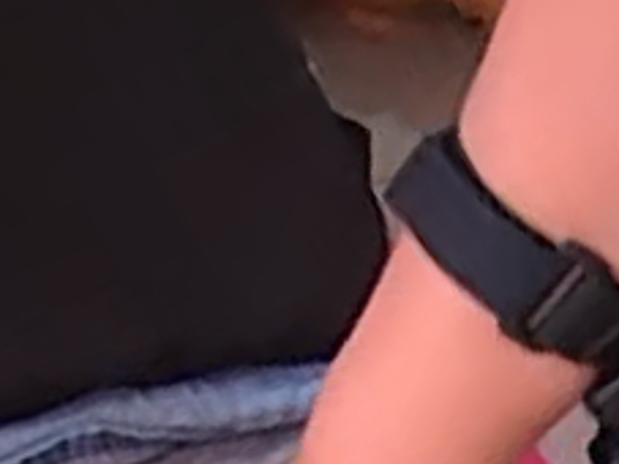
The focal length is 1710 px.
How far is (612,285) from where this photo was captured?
15.36 inches

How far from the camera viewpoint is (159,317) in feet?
1.923

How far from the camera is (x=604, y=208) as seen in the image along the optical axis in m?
0.382

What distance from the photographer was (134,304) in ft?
1.928

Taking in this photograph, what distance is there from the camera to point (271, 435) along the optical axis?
600mm

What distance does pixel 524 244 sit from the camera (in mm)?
385

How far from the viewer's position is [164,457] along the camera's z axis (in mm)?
596

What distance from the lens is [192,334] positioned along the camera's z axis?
23.02 inches

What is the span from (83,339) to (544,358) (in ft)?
0.725

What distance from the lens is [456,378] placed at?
1.314ft

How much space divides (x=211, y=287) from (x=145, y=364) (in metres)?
0.039

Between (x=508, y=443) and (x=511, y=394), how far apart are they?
16 millimetres

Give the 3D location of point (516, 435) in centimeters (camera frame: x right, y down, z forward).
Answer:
(5.0, 4.9, 40.9)

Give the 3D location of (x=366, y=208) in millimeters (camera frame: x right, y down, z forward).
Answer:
(21, -8, 621)

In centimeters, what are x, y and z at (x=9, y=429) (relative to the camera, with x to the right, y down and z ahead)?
(-9.9, 6.5, 56.3)
